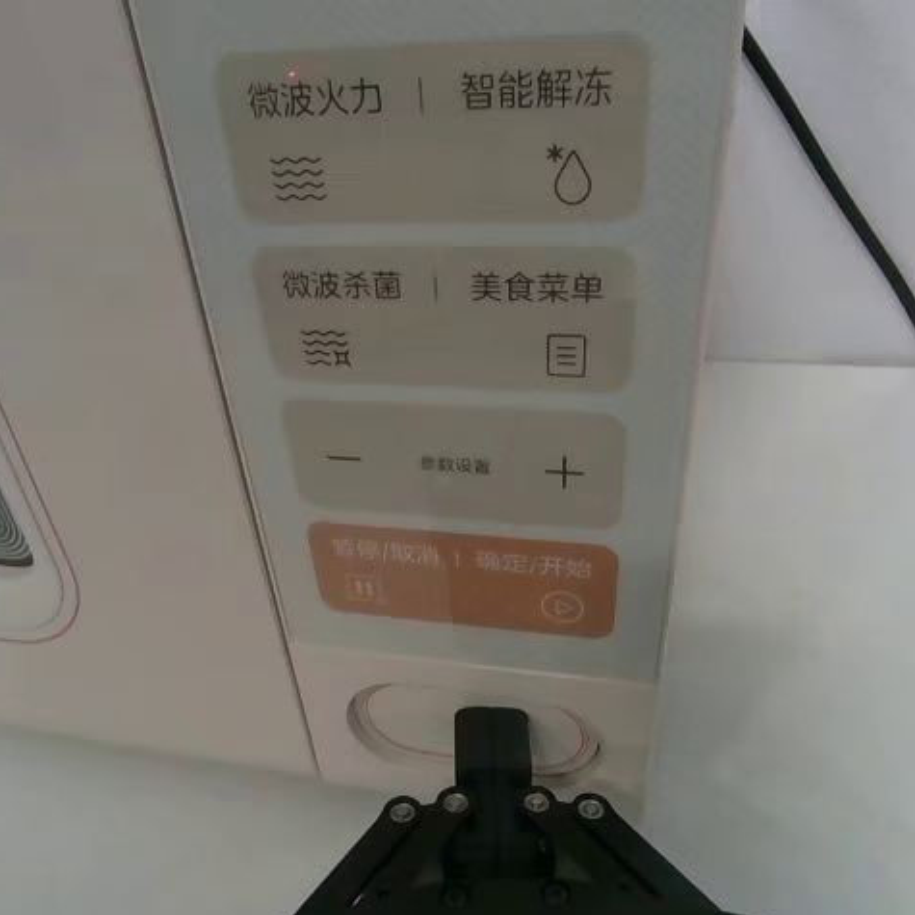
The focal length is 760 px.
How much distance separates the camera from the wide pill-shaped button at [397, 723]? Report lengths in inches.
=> 6.8 in
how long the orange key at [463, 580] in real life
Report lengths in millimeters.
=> 58 mm
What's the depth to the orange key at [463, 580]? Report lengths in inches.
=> 5.6 in
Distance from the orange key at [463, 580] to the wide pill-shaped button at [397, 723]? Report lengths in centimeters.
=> 4.9 cm
